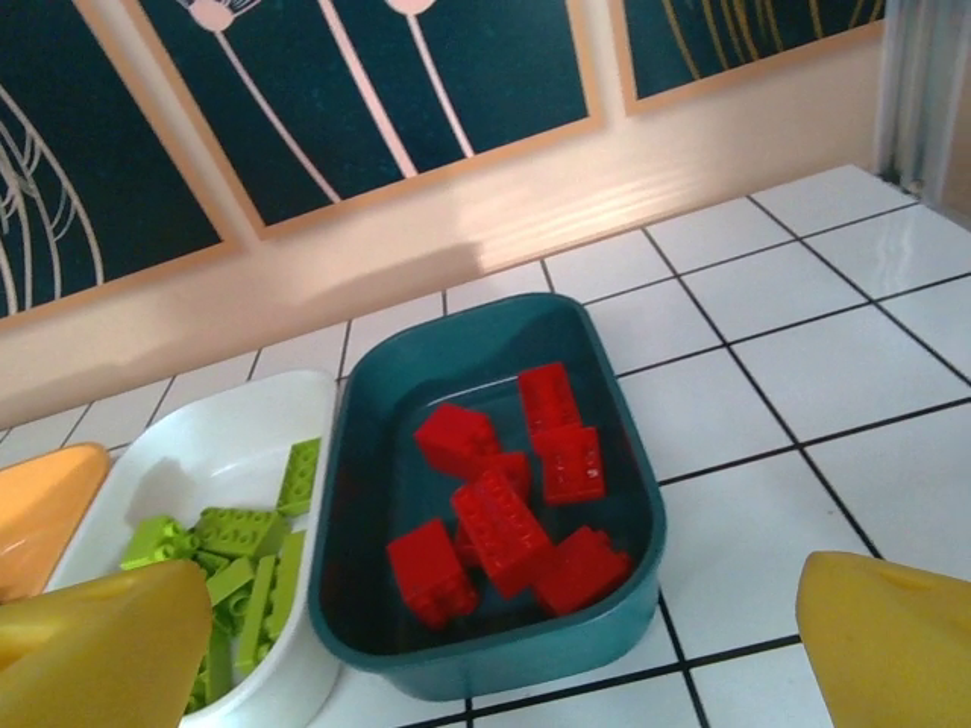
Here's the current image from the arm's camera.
Which direction and how far sideways to align the fingertips with the red legos? A rough figure will do. -> Right 0.01 m
Euclidean distance, fingertips → the teal tray at (455, 319)? A rough figure will do. -> 0.33 m
Right or left: which way to slide the gripper toward the white tray at (213, 440)? -> Left
Please estimate how far the red legos lies ahead of the gripper tips along its pointing axis. A rough figure will do. -> 0.16 m
